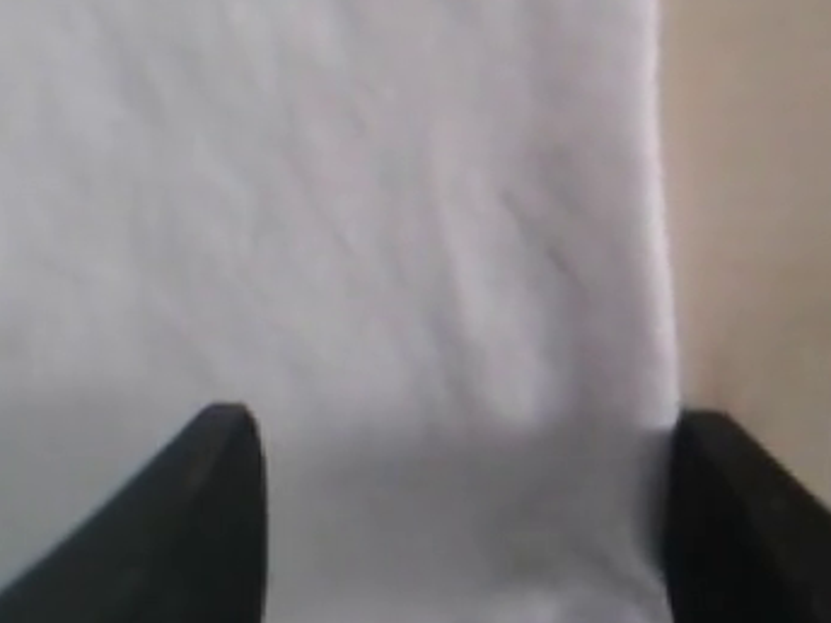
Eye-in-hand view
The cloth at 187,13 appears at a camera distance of 105 mm.
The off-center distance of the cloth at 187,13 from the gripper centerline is 26 mm to the left.
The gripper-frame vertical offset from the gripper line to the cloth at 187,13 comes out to 49 mm up.
